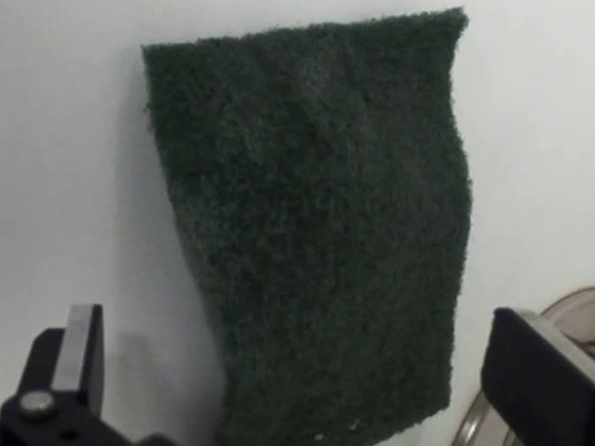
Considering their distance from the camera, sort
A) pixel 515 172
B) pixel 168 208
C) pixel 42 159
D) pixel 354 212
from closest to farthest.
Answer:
pixel 42 159 < pixel 168 208 < pixel 354 212 < pixel 515 172

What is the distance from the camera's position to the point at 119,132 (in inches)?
7.39

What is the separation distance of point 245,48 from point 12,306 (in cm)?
9.0

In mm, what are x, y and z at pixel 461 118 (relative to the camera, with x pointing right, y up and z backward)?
(58, 38, -289)

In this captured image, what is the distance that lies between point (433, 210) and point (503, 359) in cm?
9.7

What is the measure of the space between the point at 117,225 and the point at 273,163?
0.046 metres

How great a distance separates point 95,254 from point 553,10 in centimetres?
21.7

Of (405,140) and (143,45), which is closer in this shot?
(143,45)

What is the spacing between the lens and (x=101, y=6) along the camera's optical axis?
0.180 metres

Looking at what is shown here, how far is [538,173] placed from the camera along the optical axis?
330 millimetres

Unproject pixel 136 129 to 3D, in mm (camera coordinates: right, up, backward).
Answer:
(-42, 24, -192)

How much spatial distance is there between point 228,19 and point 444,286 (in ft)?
0.404

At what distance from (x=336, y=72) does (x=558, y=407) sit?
115mm

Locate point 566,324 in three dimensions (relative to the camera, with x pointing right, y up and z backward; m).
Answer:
(0.117, -0.045, -0.357)

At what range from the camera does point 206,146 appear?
0.195 metres

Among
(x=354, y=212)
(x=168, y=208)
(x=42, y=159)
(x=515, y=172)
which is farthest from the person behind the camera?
(x=515, y=172)

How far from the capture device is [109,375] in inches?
7.75

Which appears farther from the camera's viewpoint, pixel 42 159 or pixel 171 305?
pixel 171 305

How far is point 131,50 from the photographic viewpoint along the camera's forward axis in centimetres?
18.7

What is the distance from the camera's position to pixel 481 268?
31.3cm

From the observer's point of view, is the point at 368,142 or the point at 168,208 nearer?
the point at 168,208

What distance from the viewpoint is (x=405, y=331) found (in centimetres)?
26.3

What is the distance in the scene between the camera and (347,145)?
22.3 centimetres
